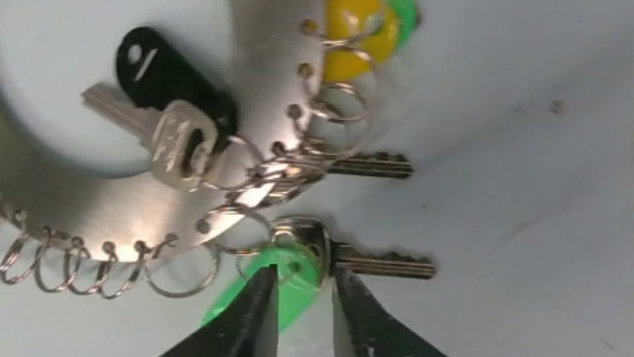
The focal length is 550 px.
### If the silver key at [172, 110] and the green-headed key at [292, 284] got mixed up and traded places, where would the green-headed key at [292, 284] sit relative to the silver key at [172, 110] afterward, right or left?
Left

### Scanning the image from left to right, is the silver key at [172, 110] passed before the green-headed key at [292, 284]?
Yes

